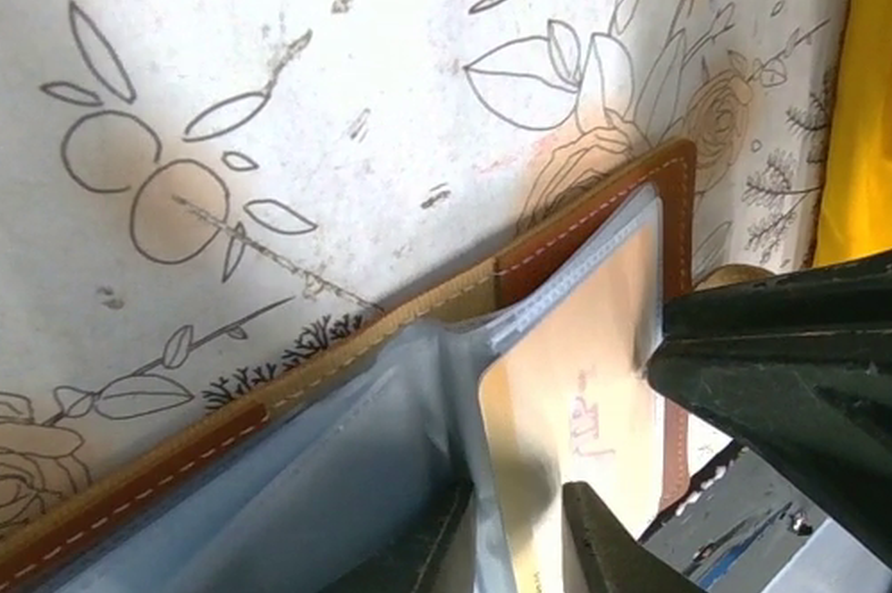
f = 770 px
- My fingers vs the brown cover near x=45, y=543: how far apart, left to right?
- 58 millimeters left
